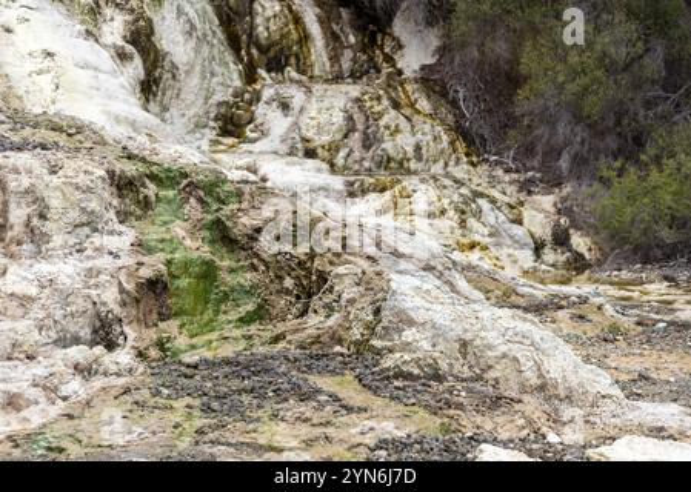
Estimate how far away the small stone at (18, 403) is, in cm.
749.2
